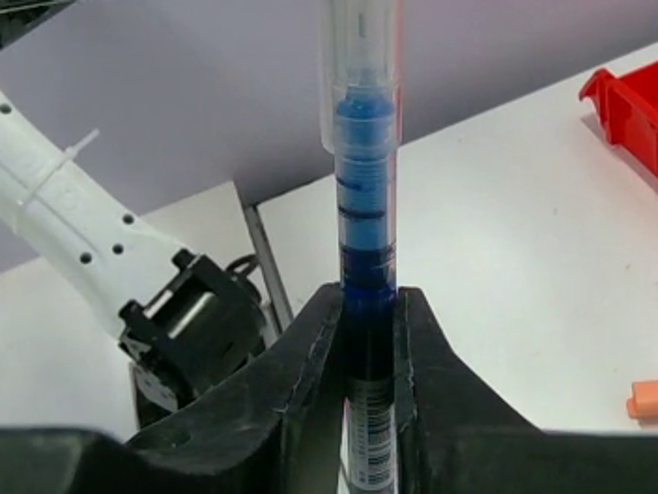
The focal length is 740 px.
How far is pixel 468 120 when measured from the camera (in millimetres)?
764

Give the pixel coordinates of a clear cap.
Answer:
[361,141]

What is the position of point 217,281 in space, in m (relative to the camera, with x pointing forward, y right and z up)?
(0.481, -0.070, -0.022)

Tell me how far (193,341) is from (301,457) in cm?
40.3

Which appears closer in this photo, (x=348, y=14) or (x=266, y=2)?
(x=348, y=14)

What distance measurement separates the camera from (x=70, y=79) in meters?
0.678

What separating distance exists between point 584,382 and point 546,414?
3.7 cm

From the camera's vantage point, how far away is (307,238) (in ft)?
2.305

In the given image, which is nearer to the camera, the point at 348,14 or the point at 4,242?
the point at 348,14

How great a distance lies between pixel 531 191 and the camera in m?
0.656

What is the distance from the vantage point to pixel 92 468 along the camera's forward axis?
0.035 m

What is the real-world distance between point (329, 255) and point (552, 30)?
35.8cm

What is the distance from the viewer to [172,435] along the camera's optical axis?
3.05 inches

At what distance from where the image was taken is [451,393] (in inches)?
3.51

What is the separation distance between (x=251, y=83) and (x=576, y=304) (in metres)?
0.378

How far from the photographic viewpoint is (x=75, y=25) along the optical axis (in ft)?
2.131

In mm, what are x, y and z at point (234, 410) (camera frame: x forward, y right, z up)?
(86, -11, -19)
